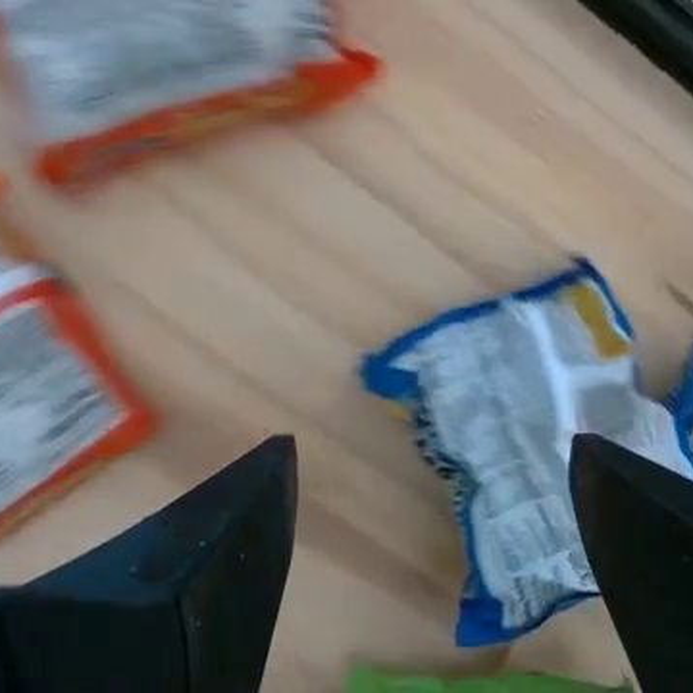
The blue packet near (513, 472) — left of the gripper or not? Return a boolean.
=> false
